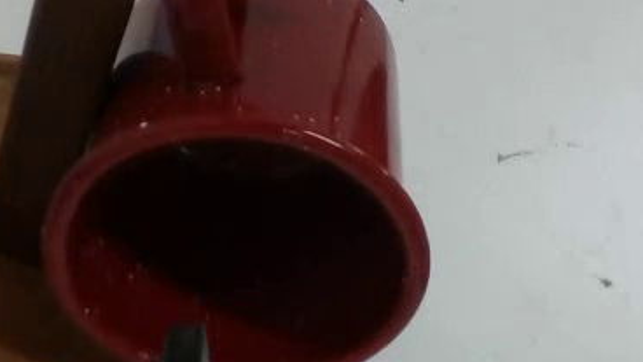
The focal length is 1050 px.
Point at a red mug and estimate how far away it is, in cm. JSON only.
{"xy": [236, 203], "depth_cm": 34.8}
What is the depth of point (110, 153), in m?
0.24
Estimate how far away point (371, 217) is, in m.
0.31
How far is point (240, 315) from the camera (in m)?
0.31
